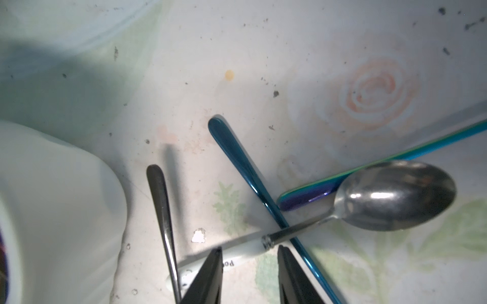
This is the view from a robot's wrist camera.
If you sort the blue spoon located at (x=222, y=134) and the steel spoon located at (x=394, y=194) by x ascending, which is at index 0, the steel spoon located at (x=394, y=194) or the blue spoon located at (x=222, y=134)? Format: JSON

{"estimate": "the blue spoon"}

After trading the spots of the steel spoon located at (x=394, y=194) and the blue spoon located at (x=222, y=134), which way would the blue spoon located at (x=222, y=134) have moved in the picture, right or left? Format: JSON

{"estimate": "right"}

